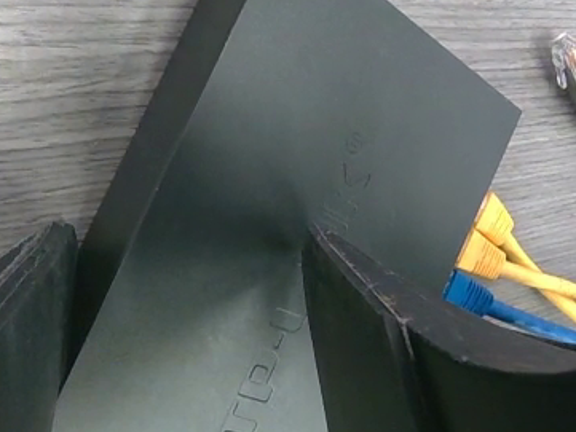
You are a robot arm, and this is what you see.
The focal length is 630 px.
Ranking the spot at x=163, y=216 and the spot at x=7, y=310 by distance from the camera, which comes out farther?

That's the spot at x=163, y=216.

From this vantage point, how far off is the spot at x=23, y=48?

Somewhere near 13.2 cm.

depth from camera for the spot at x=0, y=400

The depth is 9.3 cm.

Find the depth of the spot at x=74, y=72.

14.0 cm, roughly.

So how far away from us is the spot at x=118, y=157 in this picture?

That's 15.1 cm.

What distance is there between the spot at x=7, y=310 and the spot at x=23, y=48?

Approximately 6.7 cm.

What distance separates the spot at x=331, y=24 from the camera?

I'd say 14.5 cm.

